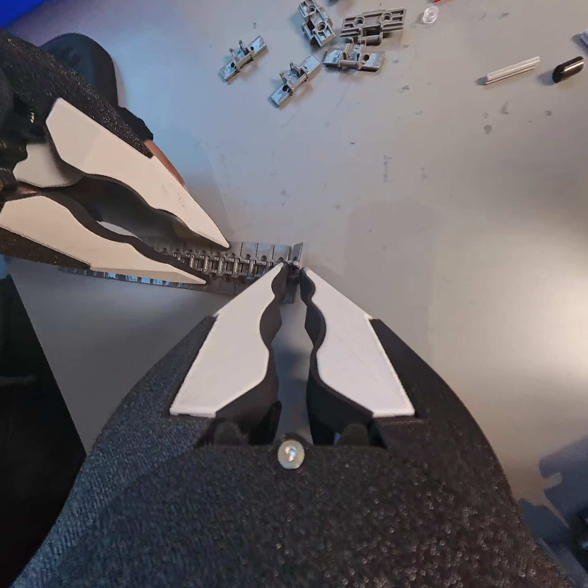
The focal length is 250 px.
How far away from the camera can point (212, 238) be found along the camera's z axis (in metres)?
0.16

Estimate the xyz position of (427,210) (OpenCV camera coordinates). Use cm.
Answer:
(7.7, -4.9, 14.3)

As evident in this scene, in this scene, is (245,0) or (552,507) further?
(245,0)

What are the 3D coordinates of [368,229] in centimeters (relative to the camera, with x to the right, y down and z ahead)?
(4.6, -3.9, 15.2)

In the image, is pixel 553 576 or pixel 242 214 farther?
pixel 242 214

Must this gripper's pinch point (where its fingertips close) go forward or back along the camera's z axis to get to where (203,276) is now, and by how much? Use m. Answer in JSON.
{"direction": "forward", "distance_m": 0.021}

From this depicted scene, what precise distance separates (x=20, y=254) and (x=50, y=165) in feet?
0.16

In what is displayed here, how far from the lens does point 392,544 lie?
4.0 cm

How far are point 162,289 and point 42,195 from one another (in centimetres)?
8.6

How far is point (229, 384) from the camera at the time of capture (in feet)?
0.23

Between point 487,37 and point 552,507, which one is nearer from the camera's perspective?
point 552,507

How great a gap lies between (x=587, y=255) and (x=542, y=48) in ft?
0.37

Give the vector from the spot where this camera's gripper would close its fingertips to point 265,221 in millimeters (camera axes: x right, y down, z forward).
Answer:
(-20, -36, 19)

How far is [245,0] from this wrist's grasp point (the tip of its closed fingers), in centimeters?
21.9

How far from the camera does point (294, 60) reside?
17.5 centimetres

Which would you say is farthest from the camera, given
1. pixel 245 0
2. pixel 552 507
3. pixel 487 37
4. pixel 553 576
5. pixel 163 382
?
pixel 245 0

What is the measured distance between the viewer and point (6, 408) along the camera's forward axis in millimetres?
188

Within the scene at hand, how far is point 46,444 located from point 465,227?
33.6 centimetres

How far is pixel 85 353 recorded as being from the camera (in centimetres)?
20.9

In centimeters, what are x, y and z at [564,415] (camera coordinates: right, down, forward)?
(13.0, 5.8, 11.9)

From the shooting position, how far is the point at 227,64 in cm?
18.7

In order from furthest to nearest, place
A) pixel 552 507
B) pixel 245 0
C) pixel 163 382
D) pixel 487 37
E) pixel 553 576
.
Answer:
pixel 245 0 > pixel 487 37 > pixel 552 507 > pixel 163 382 > pixel 553 576

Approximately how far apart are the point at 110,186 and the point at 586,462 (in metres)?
0.36

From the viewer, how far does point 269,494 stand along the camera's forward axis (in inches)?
1.80

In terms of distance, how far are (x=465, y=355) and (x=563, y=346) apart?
0.139 ft

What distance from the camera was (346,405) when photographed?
0.07m

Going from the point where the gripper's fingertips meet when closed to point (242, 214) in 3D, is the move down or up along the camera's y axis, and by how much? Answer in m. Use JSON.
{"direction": "up", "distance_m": 0.043}
